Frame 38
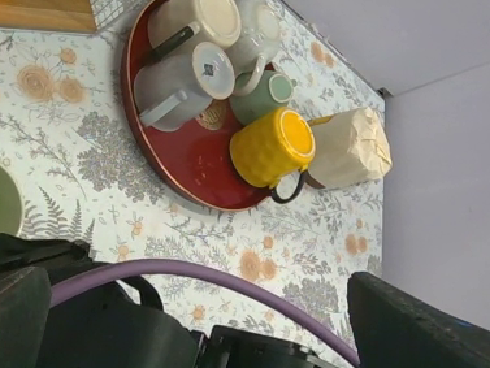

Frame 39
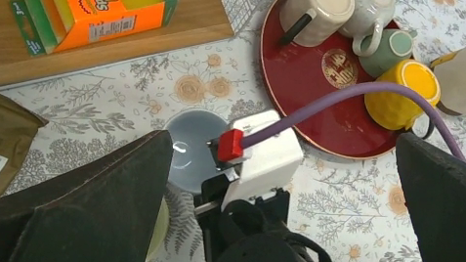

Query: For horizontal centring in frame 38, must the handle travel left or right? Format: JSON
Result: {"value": "right"}
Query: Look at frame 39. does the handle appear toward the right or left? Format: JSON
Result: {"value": "right"}
